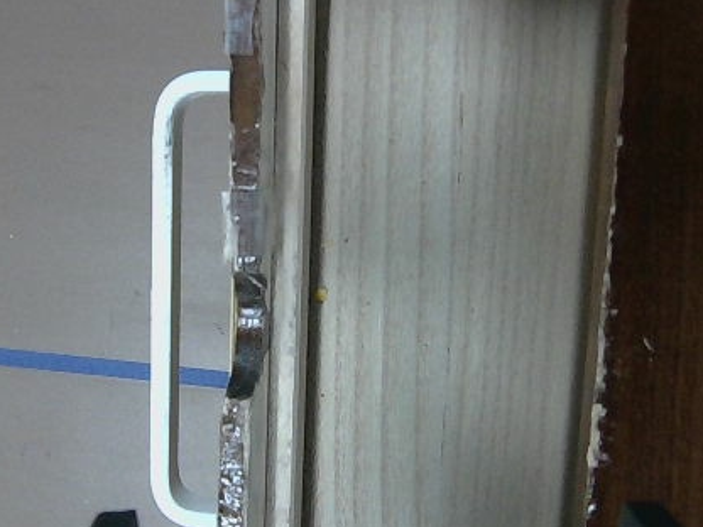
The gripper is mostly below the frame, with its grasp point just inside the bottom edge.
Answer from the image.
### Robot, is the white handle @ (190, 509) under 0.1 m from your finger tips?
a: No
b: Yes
a

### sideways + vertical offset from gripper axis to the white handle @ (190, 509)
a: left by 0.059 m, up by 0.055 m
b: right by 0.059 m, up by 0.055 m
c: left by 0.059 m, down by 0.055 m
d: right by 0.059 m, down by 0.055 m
c

